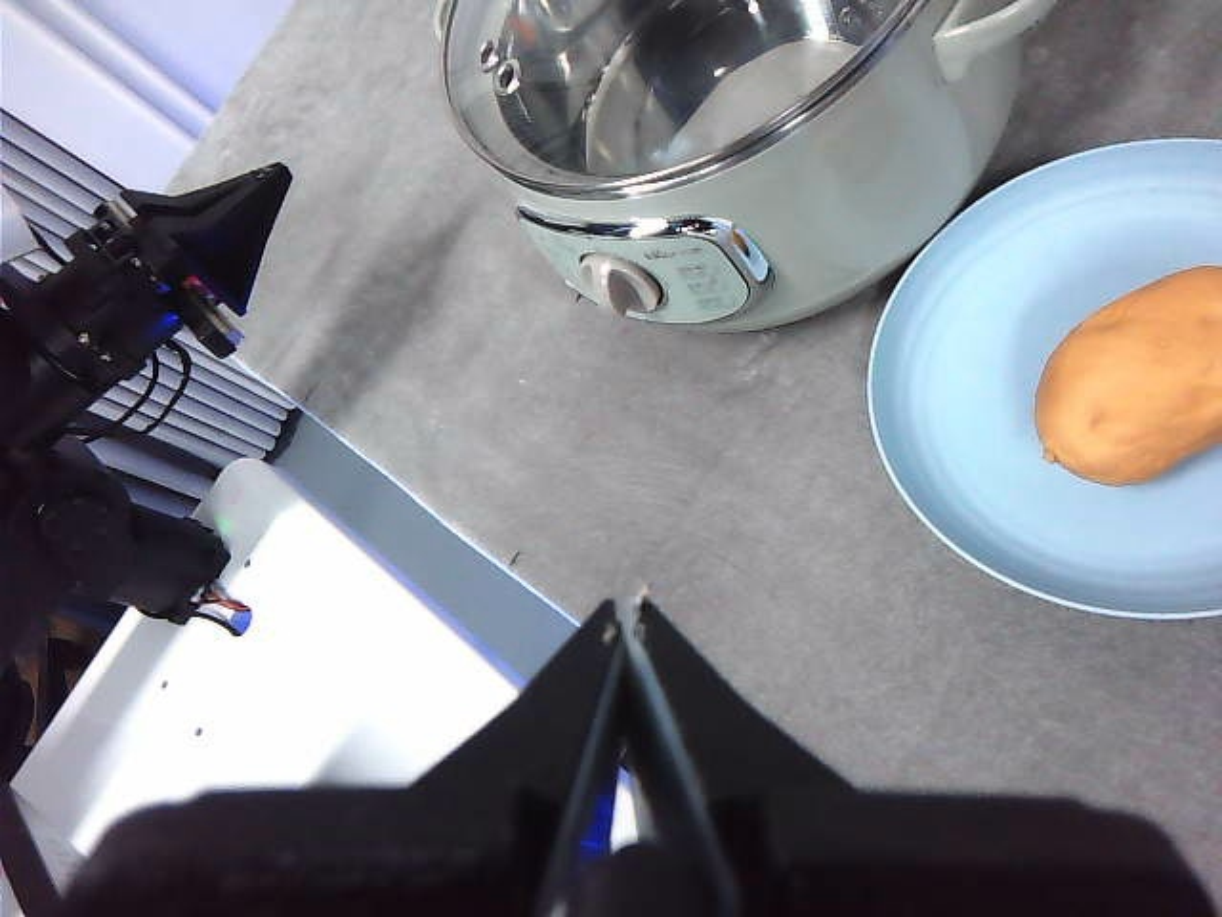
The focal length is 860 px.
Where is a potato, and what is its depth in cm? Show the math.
Location: (1131, 386)
Edges: (1128, 295), (1128, 484)
Span in the image = 484 - 295 = 189 px
Real span ~ 6.9 cm
Distance from the camera = focal length * real span / span in the image = 860 * 6.9 / 189 = 31.4 cm
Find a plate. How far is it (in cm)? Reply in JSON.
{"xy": [1096, 224], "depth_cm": 37.5}
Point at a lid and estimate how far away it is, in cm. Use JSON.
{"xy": [583, 96], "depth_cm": 47.1}
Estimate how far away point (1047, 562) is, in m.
0.34
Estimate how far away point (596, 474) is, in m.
0.46
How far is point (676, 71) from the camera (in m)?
0.49
